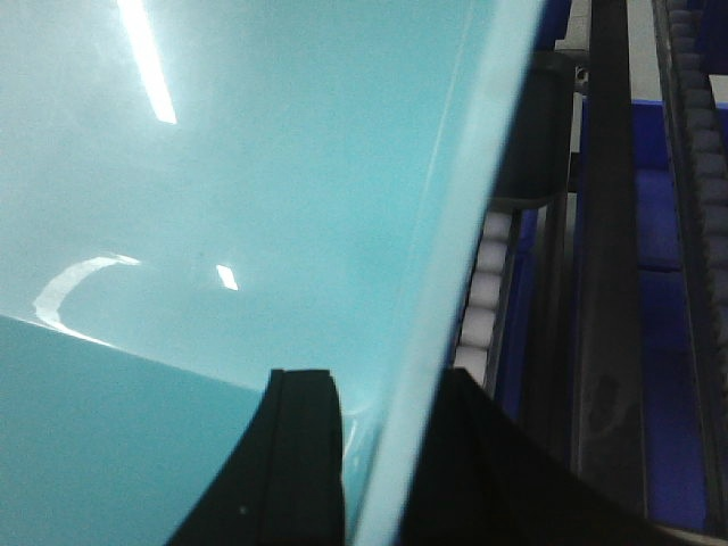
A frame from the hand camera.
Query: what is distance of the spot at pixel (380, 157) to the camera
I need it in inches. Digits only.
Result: 8.1
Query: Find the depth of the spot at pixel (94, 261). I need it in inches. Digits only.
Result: 8.6
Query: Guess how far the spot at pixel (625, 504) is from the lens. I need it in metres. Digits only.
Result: 0.286
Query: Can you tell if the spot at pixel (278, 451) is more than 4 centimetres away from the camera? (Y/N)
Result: Y
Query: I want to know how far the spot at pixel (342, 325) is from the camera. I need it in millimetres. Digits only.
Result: 211
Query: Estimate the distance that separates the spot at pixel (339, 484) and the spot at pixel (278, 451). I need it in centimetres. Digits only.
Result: 1.2
